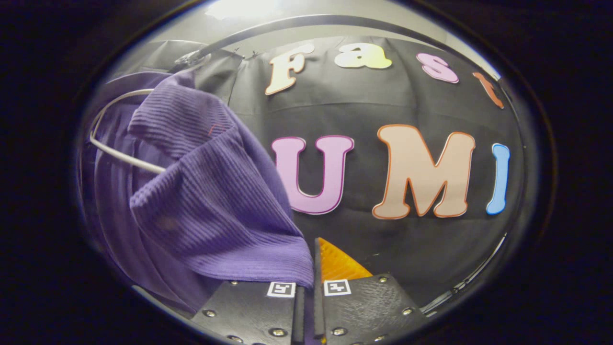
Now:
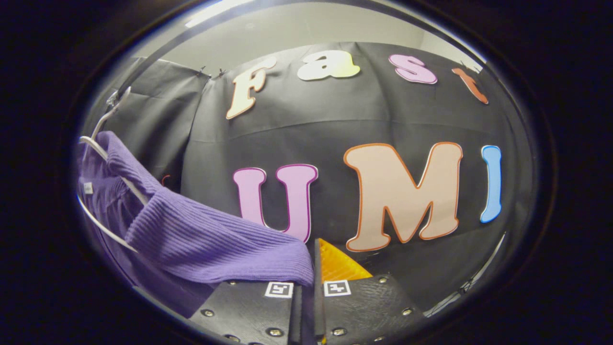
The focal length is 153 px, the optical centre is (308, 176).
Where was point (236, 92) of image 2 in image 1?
[274, 72]
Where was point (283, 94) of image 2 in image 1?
[322, 77]
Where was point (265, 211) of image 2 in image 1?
[300, 177]
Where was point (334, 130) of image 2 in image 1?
[370, 111]
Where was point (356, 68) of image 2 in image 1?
[388, 61]
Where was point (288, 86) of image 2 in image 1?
[326, 71]
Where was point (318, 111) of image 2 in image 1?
[356, 94]
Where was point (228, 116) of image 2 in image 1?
[267, 92]
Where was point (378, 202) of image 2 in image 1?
[402, 174]
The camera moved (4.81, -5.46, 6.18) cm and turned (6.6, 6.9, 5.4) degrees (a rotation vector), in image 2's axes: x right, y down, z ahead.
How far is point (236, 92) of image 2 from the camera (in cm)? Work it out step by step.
Same point in image 1: (274, 72)
Lens distortion: too large to triangulate
Estimated depth ≈ 59.3 cm
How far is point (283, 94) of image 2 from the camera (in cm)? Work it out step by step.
Same point in image 1: (322, 77)
Lens distortion: too large to triangulate
Estimated depth ≈ 48.8 cm
